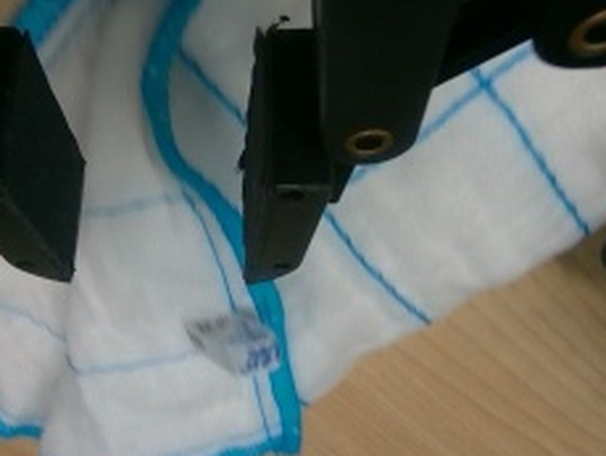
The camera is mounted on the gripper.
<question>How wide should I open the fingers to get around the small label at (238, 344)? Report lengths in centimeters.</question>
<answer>1.9 cm</answer>
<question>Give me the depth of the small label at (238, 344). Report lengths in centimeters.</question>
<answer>14.6 cm</answer>
